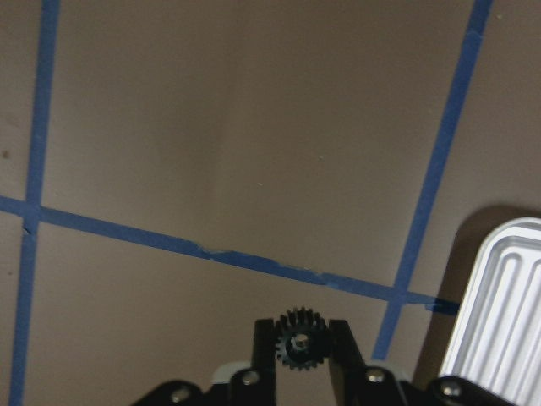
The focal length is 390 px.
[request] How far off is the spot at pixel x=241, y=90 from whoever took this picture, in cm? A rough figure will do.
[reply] about 23 cm
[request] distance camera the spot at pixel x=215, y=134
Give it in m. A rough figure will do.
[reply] about 0.24 m
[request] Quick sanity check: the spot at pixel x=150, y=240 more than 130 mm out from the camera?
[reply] yes
